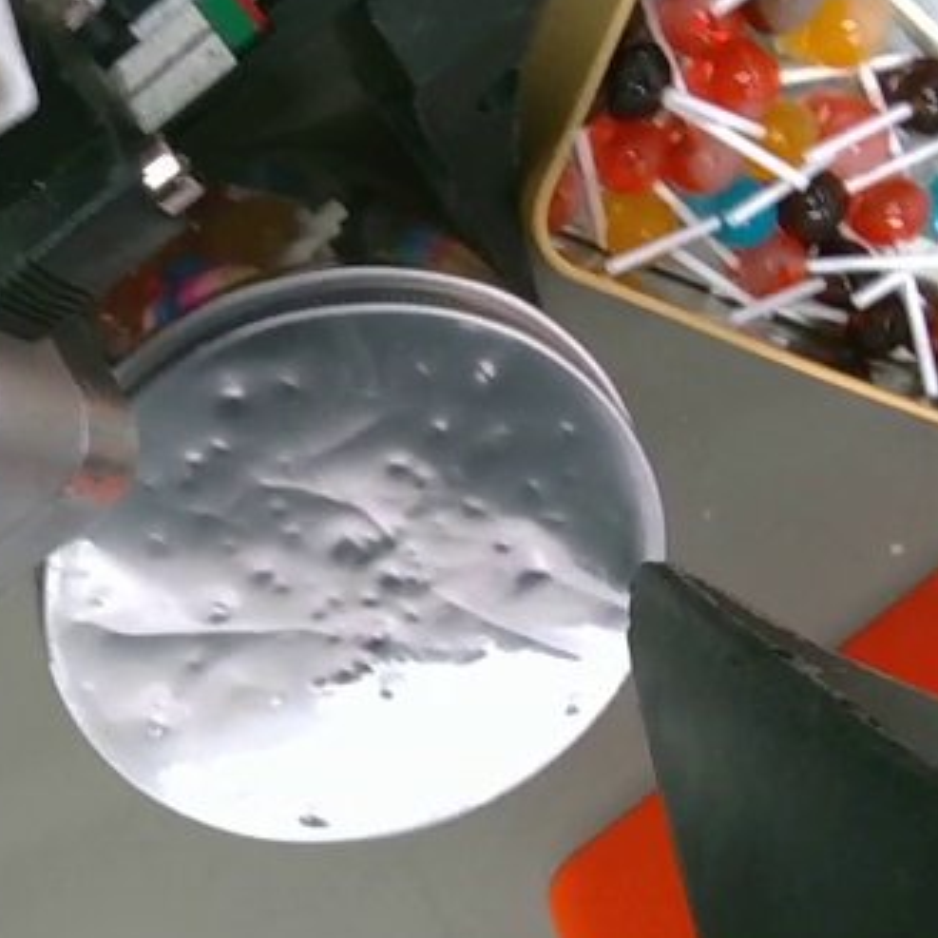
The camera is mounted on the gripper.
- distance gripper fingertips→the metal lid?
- 9 millimeters
